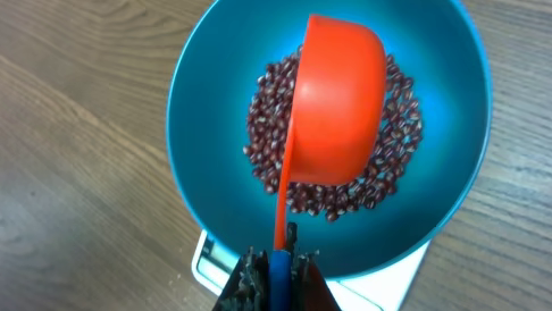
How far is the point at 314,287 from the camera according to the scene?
0.240 feet

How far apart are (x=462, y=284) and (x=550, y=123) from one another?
115 millimetres

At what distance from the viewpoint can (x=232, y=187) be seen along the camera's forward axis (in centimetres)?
23.5

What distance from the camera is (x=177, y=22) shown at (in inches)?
13.87

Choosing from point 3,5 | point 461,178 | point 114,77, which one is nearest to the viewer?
point 461,178

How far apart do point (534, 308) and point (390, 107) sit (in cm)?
14.8

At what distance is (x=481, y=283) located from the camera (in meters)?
0.230

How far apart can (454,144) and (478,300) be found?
0.112 metres

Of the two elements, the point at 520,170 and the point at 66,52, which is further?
the point at 66,52

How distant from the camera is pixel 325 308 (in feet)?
0.217

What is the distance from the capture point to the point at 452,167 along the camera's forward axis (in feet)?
0.589

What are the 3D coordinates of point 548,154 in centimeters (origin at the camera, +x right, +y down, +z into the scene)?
(16.7, 0.0, 21.9)

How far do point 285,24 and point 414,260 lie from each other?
0.552 feet

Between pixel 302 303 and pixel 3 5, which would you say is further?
pixel 3 5

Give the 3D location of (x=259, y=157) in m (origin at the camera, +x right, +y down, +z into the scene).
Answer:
(-0.011, 0.001, 0.248)

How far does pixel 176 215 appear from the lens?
0.332 metres

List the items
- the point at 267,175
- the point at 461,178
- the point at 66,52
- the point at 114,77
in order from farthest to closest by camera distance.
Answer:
the point at 66,52 > the point at 114,77 > the point at 267,175 > the point at 461,178

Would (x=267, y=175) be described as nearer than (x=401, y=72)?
No

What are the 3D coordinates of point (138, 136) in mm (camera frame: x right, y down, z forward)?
(-133, -18, 359)

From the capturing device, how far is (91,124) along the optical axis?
0.388m

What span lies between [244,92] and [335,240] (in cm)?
11.4

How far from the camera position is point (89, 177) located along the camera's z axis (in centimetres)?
38.3

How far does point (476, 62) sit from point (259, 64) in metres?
0.140
